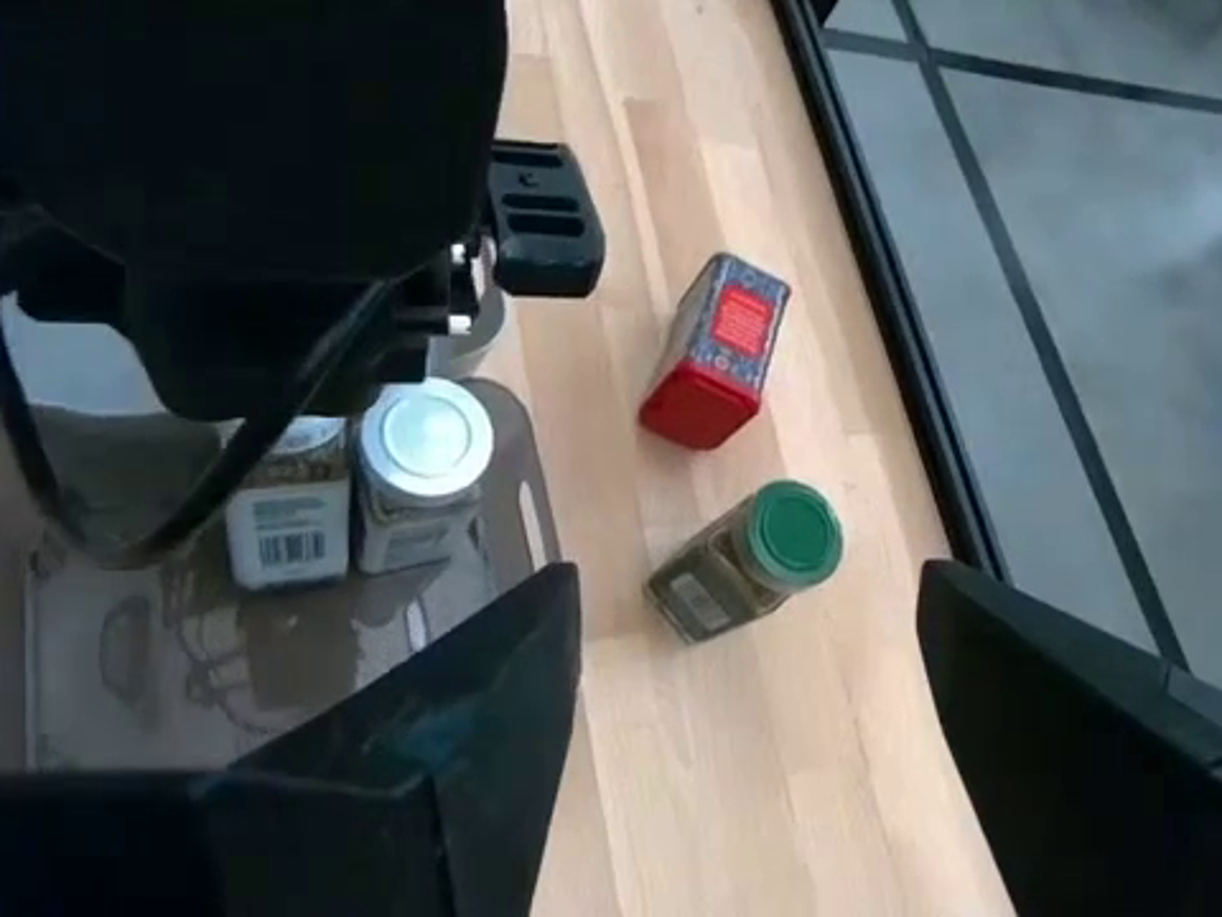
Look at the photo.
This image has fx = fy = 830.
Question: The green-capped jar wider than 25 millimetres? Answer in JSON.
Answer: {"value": true}

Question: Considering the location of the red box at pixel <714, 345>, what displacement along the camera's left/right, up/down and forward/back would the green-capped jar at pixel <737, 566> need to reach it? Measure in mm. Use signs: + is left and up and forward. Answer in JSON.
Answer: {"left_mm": 6, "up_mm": 100, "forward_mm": 64}

